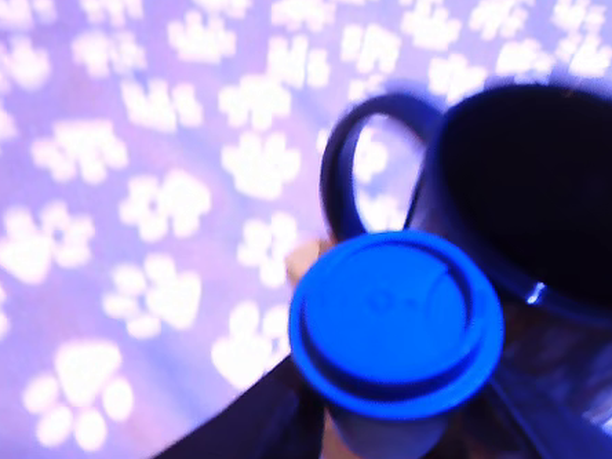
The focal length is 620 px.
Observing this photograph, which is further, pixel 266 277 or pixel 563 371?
pixel 266 277

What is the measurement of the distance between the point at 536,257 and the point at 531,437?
5.50 inches

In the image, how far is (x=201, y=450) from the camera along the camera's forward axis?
0.09m

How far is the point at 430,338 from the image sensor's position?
9.5 centimetres

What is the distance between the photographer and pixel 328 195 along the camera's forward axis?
217 mm

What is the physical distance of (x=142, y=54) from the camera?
0.30m

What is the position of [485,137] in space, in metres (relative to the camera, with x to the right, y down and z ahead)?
(0.052, -0.027, 0.175)

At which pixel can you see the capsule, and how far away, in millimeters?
(397,321), 97 millimeters

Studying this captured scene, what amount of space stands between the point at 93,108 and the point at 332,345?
8.54 inches

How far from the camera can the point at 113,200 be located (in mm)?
248

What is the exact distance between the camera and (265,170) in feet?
0.87

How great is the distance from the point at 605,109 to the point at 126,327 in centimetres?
16.5

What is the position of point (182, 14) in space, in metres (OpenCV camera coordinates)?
(-0.063, -0.110, 0.325)

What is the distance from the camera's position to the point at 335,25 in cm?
33.3

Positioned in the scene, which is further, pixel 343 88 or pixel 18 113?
pixel 343 88

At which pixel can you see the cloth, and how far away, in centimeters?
(97, 141), 26.6 centimeters

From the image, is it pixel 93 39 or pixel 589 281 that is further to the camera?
pixel 93 39

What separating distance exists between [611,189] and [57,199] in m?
0.20

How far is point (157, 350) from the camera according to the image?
211mm
